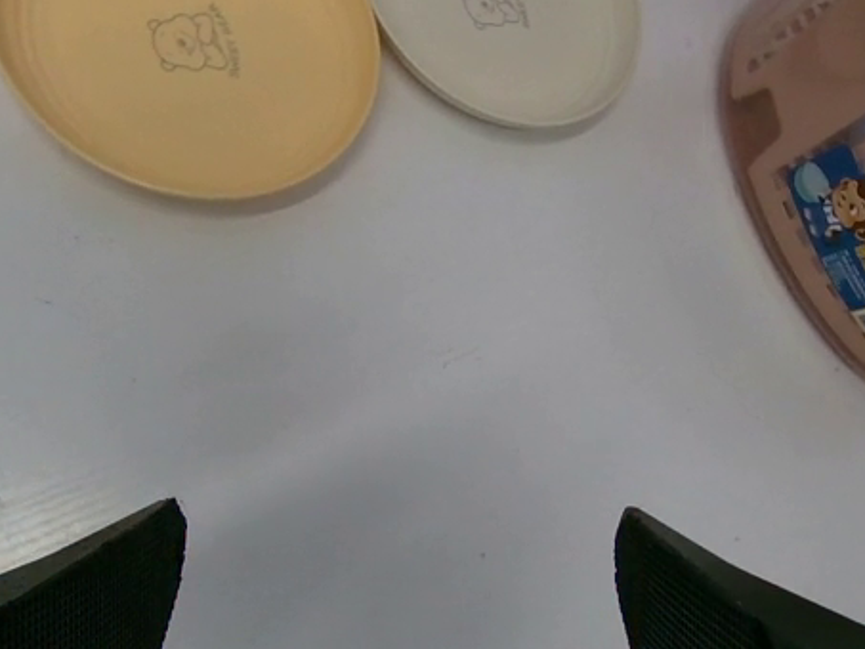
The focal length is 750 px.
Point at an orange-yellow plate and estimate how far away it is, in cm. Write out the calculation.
Location: (205, 81)
Edge pixels: (10, 82), (377, 82)
Apparent size = 377 - 10 = 367 px
Physical size ~ 18.5 cm
Distance = focal length * physical size / apparent size = 750 * 18.5 / 367 = 37.8 cm
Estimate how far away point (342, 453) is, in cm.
39.7
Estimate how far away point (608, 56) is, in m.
0.505
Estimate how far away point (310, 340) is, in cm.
40.1
